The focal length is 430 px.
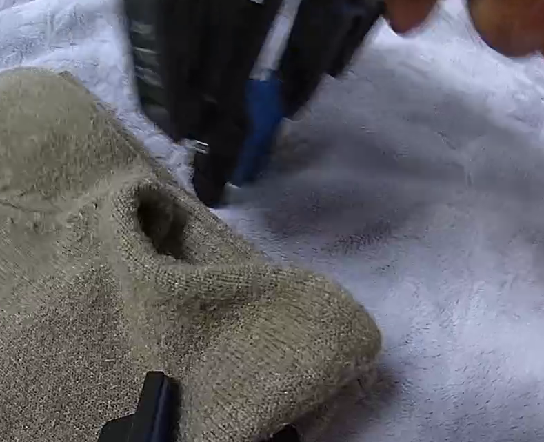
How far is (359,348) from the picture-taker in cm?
11.3

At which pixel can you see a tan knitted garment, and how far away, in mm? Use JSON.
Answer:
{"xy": [7, 301], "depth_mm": 112}

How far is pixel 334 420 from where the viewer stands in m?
0.13

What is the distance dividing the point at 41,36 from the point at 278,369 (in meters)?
0.27

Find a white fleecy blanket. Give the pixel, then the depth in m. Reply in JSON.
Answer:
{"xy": [510, 287], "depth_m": 0.149}

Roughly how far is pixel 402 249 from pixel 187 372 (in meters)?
0.09

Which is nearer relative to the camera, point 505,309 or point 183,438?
point 183,438

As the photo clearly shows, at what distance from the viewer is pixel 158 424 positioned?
8.4 centimetres

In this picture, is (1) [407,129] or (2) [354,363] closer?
(2) [354,363]

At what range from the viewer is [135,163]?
0.15 metres

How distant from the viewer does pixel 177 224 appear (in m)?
0.14

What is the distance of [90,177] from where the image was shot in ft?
0.47

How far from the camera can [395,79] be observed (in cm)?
20.4

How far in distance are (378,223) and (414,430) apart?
0.255 feet

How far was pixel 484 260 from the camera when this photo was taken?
15.5 cm

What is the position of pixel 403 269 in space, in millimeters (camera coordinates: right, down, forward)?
(50, 17, 154)

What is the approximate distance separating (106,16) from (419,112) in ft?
0.65

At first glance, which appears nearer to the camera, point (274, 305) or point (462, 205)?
point (274, 305)

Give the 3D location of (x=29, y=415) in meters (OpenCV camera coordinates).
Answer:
(-0.066, 0.053, 0.094)
